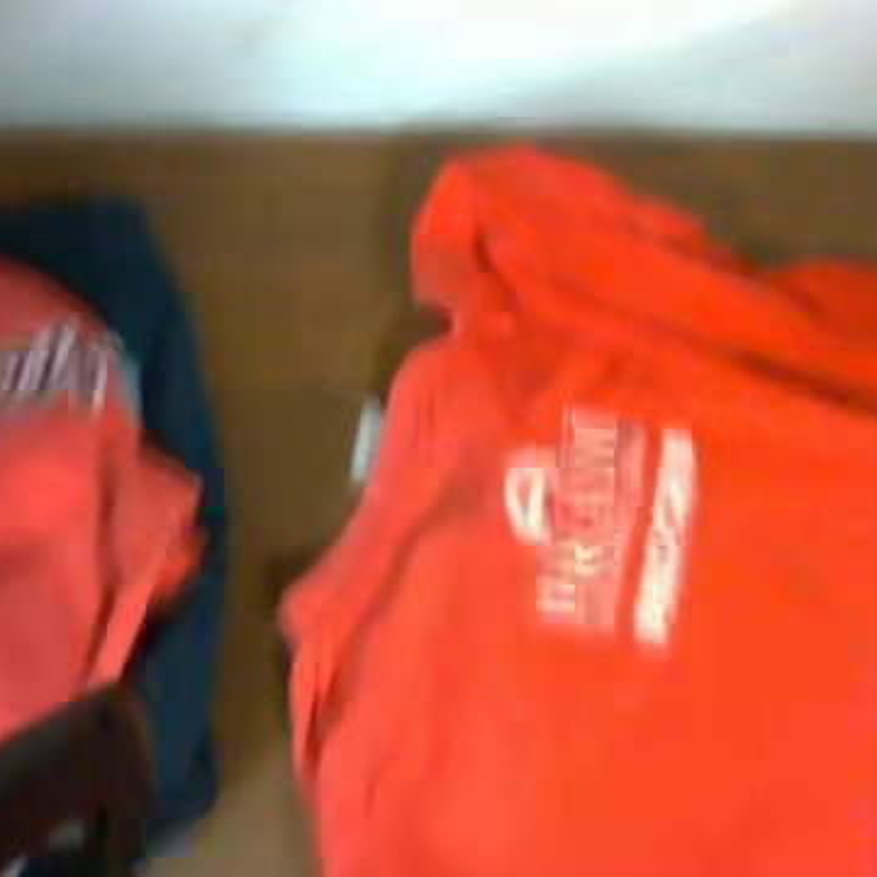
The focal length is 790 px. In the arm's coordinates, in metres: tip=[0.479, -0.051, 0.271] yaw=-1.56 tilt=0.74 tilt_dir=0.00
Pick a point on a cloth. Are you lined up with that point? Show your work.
Cloth: pixel (761, 490)
Where the gripper would land if lowered vertically: (526, 683)
Error right in the picture ~ 0.113 m
Error up in the picture ~ 0.092 m
Picture right, in the arm's axes = (cos(yaw), sin(yaw)) = (cos(-1.56), sin(-1.56)) = (0.011, -1.000)
Picture up, in the arm's axes = (-sin(yaw), cos(yaw)) = (1.000, 0.011)
Move = error right * picture right + error up * picture up = 0.113 * (0.011, -1.000) + 0.092 * (1.000, 0.011) = (0.093, -0.112) m
New position = tip + move = (0.479, -0.051) + (0.093, -0.112) = (0.572, -0.163) m
Distance to move = sqrt(0.093**2 + (-0.112)**2) = 0.146 m
Lined up (within 0.02 m)? 0.146 >= 0.02, so no
